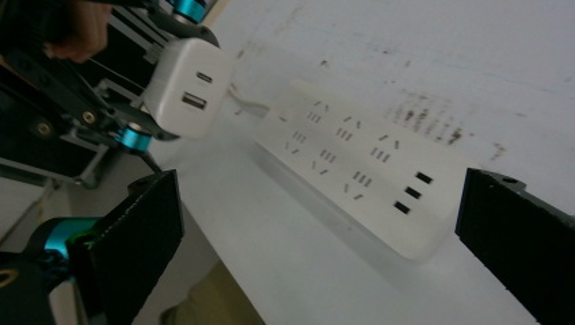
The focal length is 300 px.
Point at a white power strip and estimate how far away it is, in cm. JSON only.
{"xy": [389, 175], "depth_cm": 23.3}
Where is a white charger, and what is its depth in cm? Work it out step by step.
Position in the image: (185, 94)
Edges: (168, 131), (208, 42)
Size in the image = √((208 - 168)² + (131 - 42)²) = 98 px
Actual size ≈ 4.7 cm
Distance = focal length · actual size / size in the image = 300 · 4.7 / 98 = 14.4 cm
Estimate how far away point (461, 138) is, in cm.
24.2
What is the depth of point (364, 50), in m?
0.33
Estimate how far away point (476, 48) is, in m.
0.26
